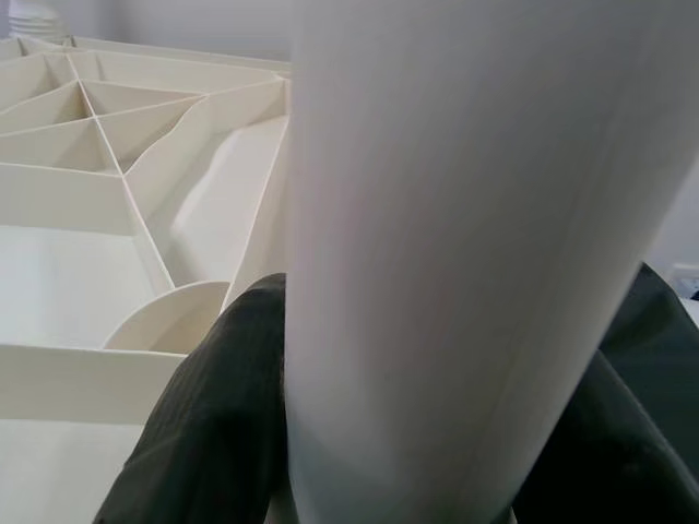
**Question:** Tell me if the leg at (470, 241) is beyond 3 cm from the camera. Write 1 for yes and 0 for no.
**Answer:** 1

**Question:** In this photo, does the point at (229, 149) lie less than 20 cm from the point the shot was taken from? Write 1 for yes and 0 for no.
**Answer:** 0

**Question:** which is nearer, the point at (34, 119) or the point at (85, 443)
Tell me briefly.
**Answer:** The point at (85, 443).

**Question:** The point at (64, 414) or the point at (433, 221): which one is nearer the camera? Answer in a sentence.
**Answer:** The nearer one is the point at (433, 221).

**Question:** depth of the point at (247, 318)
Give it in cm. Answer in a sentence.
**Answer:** I'd say 7 cm.

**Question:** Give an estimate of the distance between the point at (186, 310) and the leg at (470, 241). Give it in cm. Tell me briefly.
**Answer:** 12 cm or so.

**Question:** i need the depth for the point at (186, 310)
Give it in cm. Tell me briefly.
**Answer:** 14 cm, roughly.

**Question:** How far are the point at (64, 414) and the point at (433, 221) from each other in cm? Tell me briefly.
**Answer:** About 13 cm apart.

